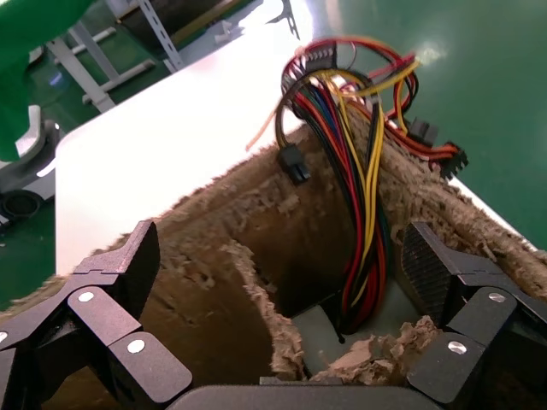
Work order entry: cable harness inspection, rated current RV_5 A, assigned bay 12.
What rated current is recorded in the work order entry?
The recorded rated current is RV_5 A.
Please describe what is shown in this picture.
A bundle of multicoloured cables with black connectors hangs over the edge of a rough brown container on a white table, with black gripper fingers in the foreground and a green floor behind.
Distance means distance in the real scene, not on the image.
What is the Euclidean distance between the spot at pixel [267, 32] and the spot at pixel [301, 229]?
About 75.0 cm.
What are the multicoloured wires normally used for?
Carrying electrical power
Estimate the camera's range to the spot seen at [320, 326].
About 25.6 cm.
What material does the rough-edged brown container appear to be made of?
It appears to be made of torn cardboard or a similar fibrous pulp material.
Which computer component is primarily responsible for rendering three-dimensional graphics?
The graphics processing unit
